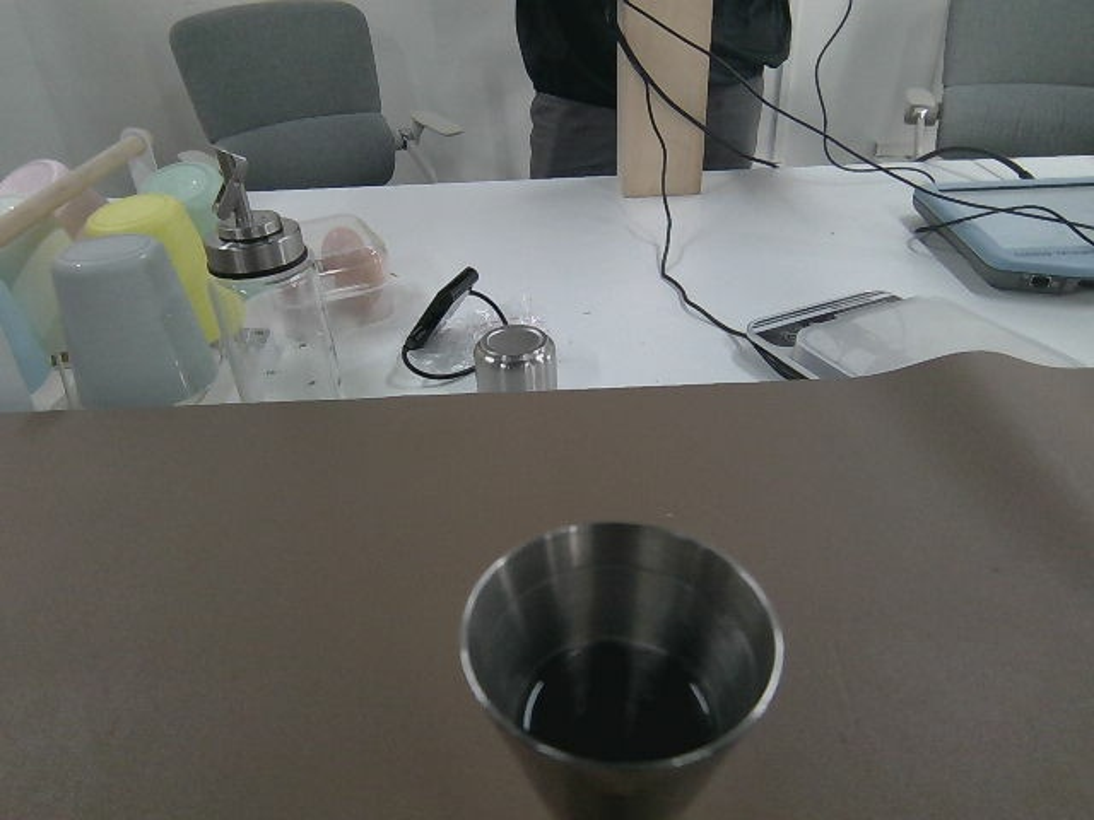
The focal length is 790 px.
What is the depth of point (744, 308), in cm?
70.0
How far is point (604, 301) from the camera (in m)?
0.72
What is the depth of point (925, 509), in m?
0.31
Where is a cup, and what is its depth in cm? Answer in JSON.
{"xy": [621, 648], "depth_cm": 14.3}
